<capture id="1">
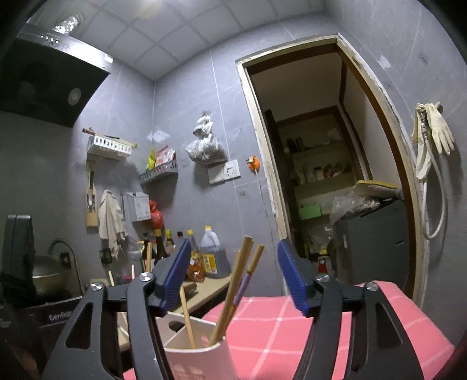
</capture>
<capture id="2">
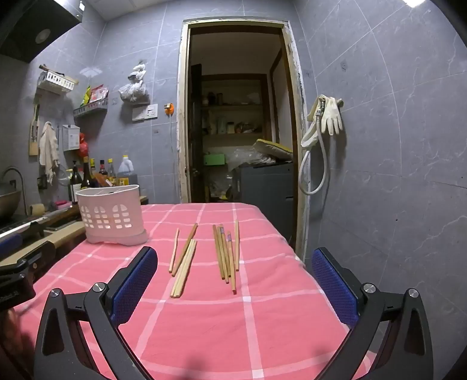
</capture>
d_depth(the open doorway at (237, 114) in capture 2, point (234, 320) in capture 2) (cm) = 209.8
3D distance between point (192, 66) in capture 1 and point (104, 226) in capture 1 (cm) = 126.6
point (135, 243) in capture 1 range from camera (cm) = 90.5
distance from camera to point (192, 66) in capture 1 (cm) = 111.3
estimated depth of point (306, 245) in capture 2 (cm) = 111.0
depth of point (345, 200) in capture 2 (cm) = 80.2
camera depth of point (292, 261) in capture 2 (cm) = 28.5
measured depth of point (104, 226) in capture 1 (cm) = 70.9
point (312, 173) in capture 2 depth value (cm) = 104.0
